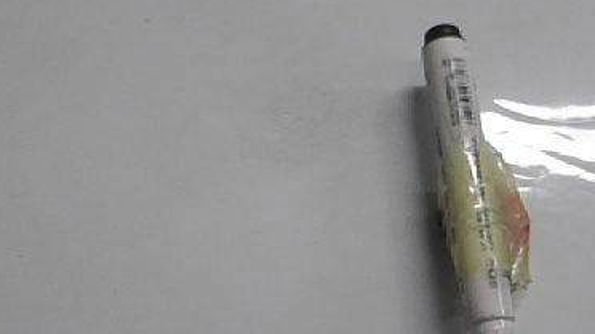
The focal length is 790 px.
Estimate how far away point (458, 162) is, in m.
0.251
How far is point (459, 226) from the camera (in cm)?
24.6
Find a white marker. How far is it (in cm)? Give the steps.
Pixel: (471, 194)
Edge pixels: (444, 218), (501, 212)
Size in the image = √((501 - 444)² + (218 - 212)²) = 57 px
Real size ≈ 1.8 cm
Distance from the camera = focal length · real size / size in the image = 790 · 1.8 / 57 = 24.9 cm
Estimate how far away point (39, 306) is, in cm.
25.6
